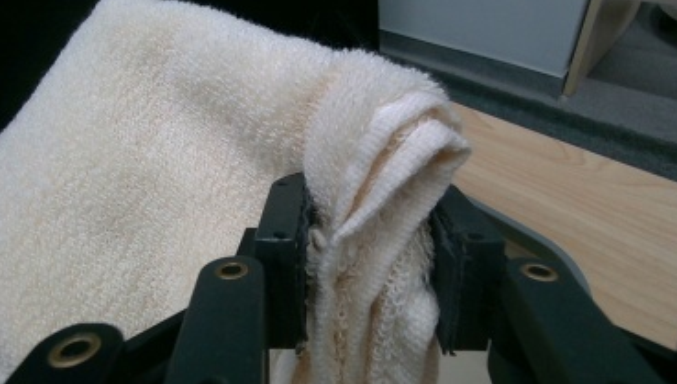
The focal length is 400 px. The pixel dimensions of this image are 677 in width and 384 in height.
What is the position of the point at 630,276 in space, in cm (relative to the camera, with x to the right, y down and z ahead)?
(19.5, 5.7, 27.3)

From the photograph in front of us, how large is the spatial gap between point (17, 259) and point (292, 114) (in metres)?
0.120

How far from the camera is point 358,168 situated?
0.281 feet

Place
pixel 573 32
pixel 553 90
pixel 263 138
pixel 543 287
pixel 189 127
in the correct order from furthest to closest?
pixel 553 90 > pixel 573 32 > pixel 189 127 > pixel 263 138 > pixel 543 287

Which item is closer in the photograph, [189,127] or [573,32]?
[189,127]

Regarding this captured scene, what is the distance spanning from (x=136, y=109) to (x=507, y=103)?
138.2cm

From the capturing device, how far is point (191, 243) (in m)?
0.127

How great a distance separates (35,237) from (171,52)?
0.279ft

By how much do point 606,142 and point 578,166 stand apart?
41.35 inches

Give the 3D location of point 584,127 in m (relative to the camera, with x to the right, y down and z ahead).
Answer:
(0.748, -0.196, 1.226)

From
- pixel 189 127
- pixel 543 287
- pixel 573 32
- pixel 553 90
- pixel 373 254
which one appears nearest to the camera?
pixel 543 287

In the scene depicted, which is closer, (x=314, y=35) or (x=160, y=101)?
(x=160, y=101)

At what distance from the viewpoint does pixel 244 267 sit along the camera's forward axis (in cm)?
7.1

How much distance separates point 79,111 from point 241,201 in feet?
0.281

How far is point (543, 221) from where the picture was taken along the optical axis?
311 mm

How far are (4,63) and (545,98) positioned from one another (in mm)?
1403

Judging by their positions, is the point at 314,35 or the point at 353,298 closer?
the point at 353,298

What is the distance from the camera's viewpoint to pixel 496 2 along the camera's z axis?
122.5 cm

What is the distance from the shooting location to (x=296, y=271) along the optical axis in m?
0.078

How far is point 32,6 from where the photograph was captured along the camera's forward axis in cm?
65.4

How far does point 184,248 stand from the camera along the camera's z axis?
128 millimetres

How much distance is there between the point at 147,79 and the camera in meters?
0.150

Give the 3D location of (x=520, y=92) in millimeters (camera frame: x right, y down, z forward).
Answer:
(601, -329, 1328)
